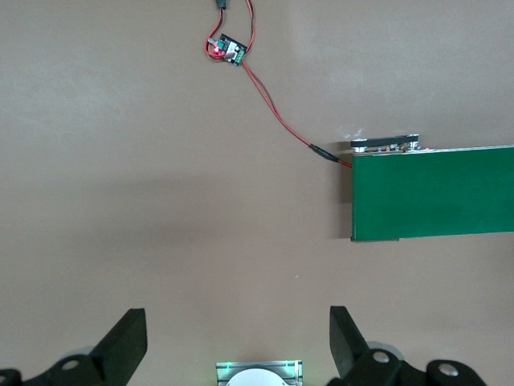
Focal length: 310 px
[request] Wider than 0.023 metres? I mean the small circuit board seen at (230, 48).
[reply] yes
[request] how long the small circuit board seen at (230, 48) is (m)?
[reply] 0.052
